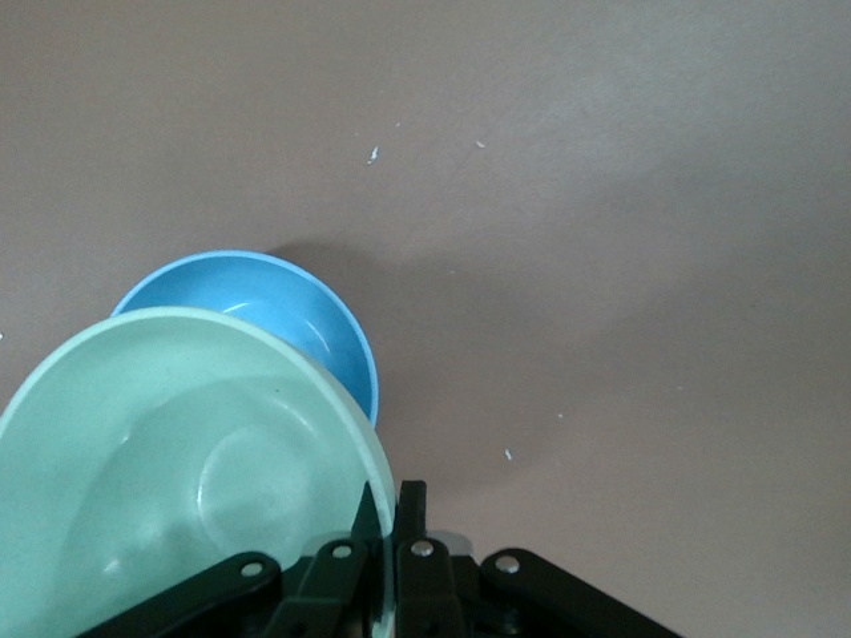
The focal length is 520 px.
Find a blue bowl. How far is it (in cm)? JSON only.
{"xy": [261, 289], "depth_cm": 26.5}
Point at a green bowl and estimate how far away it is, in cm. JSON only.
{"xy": [176, 441], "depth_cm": 18.6}
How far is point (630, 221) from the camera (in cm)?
29.0
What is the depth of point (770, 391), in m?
0.298
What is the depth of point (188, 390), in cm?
17.8
